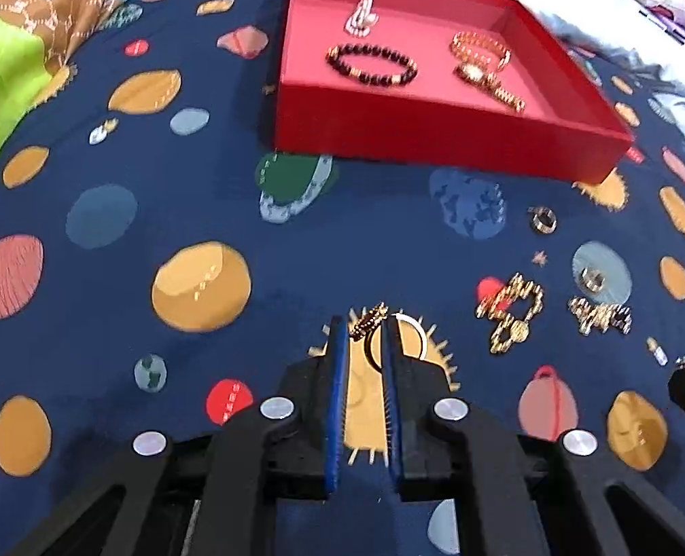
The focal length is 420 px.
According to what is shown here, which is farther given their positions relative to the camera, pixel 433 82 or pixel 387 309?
pixel 433 82

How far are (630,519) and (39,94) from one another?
0.369 metres

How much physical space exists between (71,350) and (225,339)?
0.071 m

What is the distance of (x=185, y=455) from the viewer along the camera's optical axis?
2.78 inches

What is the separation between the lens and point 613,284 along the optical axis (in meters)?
0.225

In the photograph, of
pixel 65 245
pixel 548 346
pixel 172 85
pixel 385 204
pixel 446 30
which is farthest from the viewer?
pixel 446 30

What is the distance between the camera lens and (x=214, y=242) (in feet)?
0.636

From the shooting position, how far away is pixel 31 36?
8.19 inches

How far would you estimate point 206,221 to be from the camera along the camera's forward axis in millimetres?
199

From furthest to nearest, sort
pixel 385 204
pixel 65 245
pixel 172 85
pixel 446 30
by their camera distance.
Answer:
pixel 446 30 > pixel 172 85 > pixel 385 204 > pixel 65 245

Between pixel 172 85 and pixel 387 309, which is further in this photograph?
pixel 172 85

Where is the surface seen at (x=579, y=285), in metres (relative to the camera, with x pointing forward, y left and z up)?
(0.220, -0.139, -0.008)

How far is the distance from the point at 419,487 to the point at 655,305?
247 mm

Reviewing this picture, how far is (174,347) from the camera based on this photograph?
165 mm

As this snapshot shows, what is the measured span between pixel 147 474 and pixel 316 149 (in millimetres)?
200

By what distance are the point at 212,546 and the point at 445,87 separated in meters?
0.326

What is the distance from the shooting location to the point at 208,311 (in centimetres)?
17.6

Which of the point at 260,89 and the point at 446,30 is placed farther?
the point at 446,30

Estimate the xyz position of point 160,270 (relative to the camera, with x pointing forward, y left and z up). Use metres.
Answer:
(0.181, 0.084, 0.001)

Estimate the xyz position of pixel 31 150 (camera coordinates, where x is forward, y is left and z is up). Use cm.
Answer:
(20.0, 19.7, 7.1)

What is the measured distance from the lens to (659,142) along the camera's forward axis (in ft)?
1.123

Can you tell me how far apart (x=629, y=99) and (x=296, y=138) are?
1.403ft

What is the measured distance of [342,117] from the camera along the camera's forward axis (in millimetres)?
207
